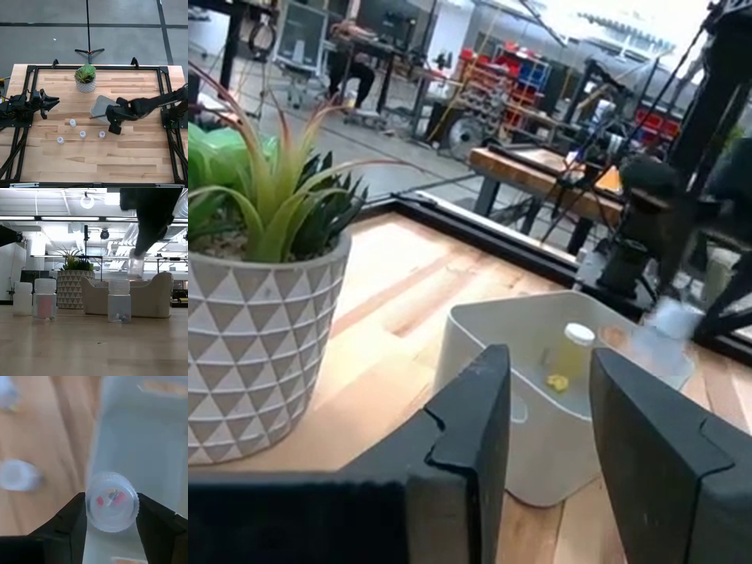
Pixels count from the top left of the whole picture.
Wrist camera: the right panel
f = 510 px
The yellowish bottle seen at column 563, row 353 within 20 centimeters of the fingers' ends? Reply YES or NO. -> NO
